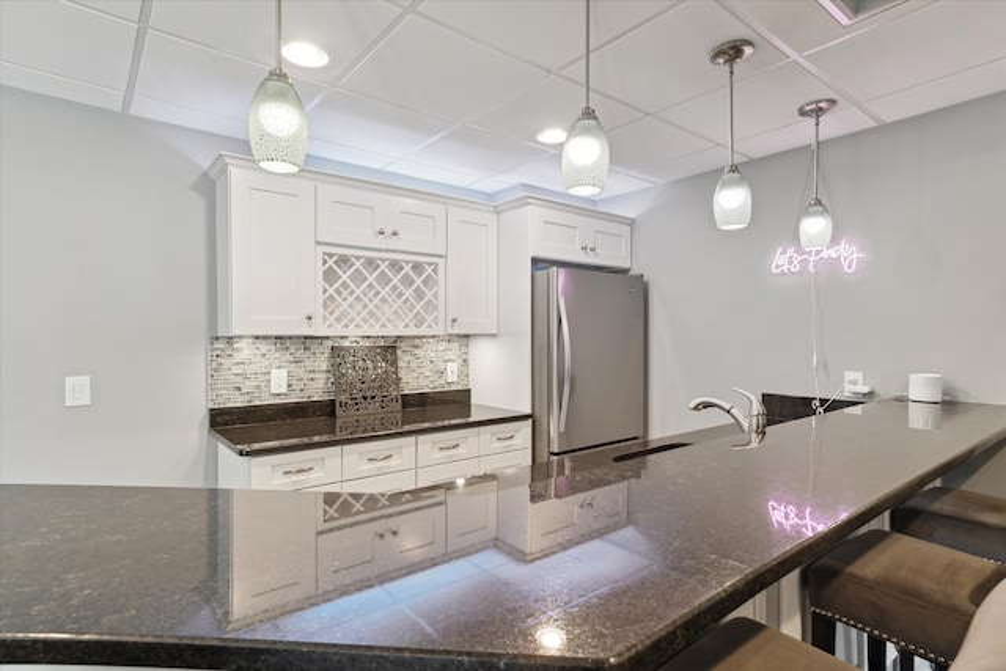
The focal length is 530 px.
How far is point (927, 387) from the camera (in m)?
2.389
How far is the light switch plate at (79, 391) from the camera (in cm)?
233.6
